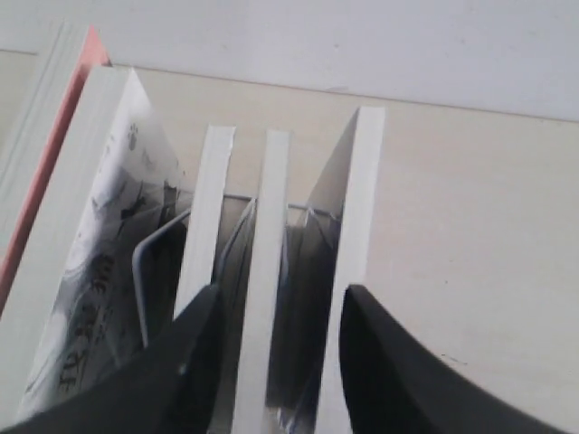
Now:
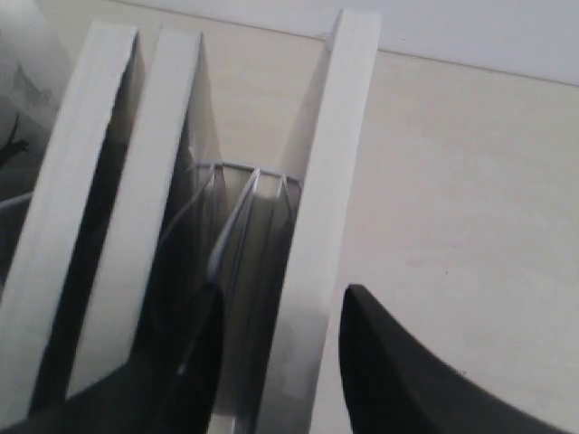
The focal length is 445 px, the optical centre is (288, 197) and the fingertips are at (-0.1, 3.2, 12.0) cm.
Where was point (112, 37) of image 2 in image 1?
[221, 134]
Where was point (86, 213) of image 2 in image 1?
[216, 252]
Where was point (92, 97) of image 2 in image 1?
[213, 172]
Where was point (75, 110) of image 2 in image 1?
[205, 181]
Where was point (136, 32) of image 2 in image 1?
[234, 129]
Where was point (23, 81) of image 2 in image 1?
[145, 157]
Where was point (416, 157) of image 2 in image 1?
[421, 187]
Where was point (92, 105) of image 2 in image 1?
[214, 177]
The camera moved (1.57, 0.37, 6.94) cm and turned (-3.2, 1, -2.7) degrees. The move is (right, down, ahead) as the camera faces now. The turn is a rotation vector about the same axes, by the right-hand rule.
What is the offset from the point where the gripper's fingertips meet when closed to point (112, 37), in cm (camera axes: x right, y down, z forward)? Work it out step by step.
Same point in image 1: (221, 134)
Lens distortion: small
Corrected for the turn = (221, 134) rotated by (3.2, -1, 2.7) degrees = (216, 105)
Disparity in x = 216 - 112 = 104 px
Pixels from centre = 216 - 288 = -72 px
Depth = (focal length × move right - pixels from centre × move ahead) / disparity = (445 × 1.57 - (-72) × 6.94) / 104 = (698.65 - (-499.68)) / 104 = 1198.33 / 104 = 11.5 cm
Right of the camera = (x - centre x) × depth / focal length = (112 - 288) × 11.5 / 445 = -4.5 cm
Down from the camera = (y - centre y) × depth / focal length = (37 - 197) × 11.5 / 445 = -4.1 cm
From the fingertips = (right, down, depth) - fingertips = (-4.5, -4.1, 11.5) - (-0.1, 3.2, 12.0) = (-4.4, -7.3, -0.5) cm
Between the fingers? no
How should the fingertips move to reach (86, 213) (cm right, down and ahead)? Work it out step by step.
Same point in image 1: (216, 252)
Lens distortion: small
Corrected for the turn = (216, 252) rotated by (3.2, -1, 2.7) degrees = (206, 223)
Disparity in x = 206 - 86 = 120 px
Pixels from centre = 206 - 288 = -82 px
Depth = (focal length × move right - pixels from centre × move ahead) / disparity = (445 × 1.57 - (-82) × 6.94) / 120 = (698.65 - (-569.08)) / 120 = 1267.73 / 120 = 10.6 cm
Right of the camera = (x - centre x) × depth / focal length = (86 - 288) × 10.6 / 445 = -4.8 cm
Down from the camera = (y - centre y) × depth / focal length = (213 - 197) × 10.6 / 445 = 0.4 cm
From the fingertips = (right, down, depth) - fingertips = (-4.8, 0.4, 10.6) - (-0.1, 3.2, 12.0) = (-4.7, -2.8, -1.4) cm
Between the fingers? no
